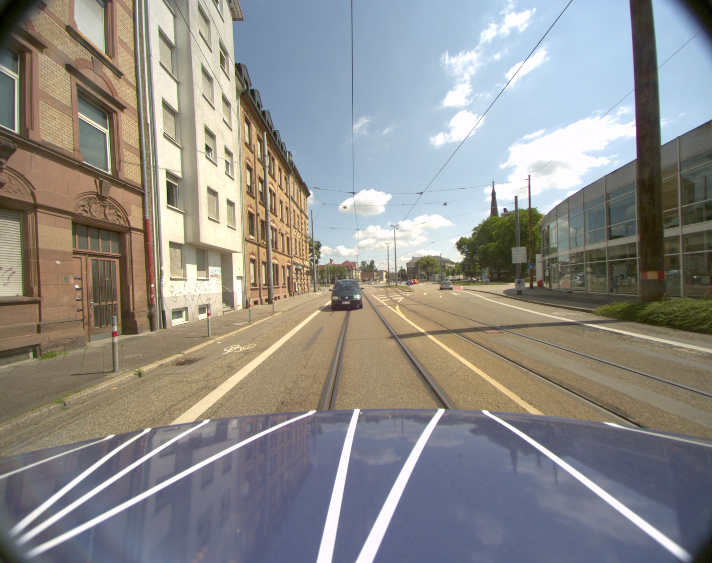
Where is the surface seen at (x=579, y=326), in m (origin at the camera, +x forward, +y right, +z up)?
(7.75, 6.88, -1.31)

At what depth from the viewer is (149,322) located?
841 cm

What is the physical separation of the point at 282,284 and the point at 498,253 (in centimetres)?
5876

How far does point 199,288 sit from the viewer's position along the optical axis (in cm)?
1146

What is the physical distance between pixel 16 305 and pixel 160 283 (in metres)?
3.66

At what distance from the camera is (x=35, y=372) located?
5159 mm

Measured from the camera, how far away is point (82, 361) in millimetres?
5793

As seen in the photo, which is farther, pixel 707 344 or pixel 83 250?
pixel 83 250

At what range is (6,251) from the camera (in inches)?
211

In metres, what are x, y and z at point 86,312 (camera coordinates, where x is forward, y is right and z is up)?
(6.95, -7.54, -0.78)

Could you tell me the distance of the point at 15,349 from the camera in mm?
5172

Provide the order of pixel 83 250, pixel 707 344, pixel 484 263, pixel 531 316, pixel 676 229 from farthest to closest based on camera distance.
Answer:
pixel 484 263, pixel 676 229, pixel 531 316, pixel 83 250, pixel 707 344

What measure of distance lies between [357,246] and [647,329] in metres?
23.6

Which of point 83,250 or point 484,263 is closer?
point 83,250

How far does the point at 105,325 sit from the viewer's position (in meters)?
8.29

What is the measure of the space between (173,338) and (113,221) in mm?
3962

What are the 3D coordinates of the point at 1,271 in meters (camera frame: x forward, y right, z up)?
(5.31, -7.54, 0.27)

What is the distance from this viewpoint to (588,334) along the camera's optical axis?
6.73 meters

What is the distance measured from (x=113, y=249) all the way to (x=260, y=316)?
21.2 ft

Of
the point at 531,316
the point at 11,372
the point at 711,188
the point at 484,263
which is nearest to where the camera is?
the point at 11,372

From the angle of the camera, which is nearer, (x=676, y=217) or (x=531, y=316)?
(x=531, y=316)

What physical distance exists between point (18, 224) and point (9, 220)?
5.7 inches

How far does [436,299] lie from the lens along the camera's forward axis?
19.1 metres
